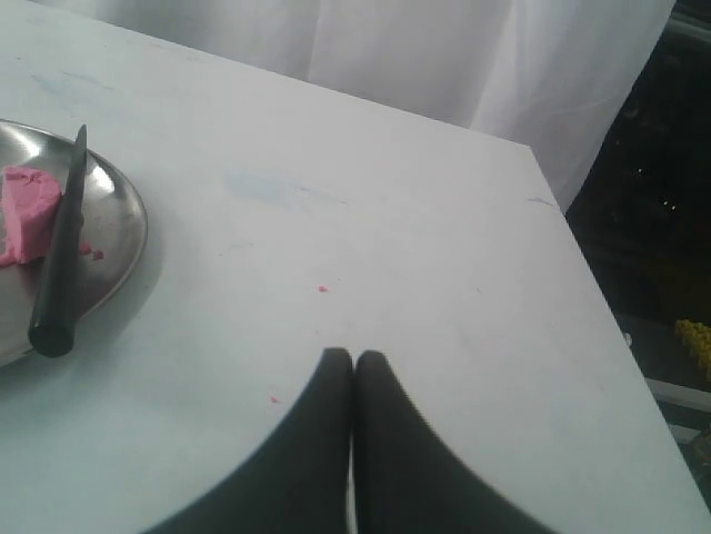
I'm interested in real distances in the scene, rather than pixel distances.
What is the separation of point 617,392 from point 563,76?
47.6 centimetres

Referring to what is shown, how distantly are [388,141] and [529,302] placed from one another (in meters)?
0.265

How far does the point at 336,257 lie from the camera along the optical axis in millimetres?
442

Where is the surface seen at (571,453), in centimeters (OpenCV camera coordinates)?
(13.7, 13.2, 34.8)

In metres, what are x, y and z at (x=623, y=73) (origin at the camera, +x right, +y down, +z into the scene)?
(0.360, -0.226, 0.738)

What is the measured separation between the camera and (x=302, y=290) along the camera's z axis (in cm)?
40.0

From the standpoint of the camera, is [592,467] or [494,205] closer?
[592,467]

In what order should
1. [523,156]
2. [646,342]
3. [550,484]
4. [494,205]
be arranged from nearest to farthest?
[550,484], [494,205], [523,156], [646,342]

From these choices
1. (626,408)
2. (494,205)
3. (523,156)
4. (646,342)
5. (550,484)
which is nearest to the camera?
(550,484)

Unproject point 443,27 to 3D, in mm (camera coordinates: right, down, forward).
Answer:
(116, -281, 715)

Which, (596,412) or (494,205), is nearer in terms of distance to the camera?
(596,412)

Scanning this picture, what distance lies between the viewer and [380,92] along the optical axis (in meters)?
0.774

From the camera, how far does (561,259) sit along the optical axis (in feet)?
1.780

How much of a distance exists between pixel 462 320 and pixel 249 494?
1.231 feet

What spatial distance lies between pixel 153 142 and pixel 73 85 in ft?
0.408

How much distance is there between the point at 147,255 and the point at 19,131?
0.497 feet

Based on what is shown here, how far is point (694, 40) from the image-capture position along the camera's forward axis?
2.773 feet

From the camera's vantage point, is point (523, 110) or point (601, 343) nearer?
point (601, 343)

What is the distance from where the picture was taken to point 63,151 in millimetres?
422

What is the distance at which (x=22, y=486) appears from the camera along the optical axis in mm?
243

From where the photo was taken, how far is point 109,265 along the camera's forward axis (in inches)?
13.77

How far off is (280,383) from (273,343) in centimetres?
3.2

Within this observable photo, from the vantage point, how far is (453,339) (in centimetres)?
40.7
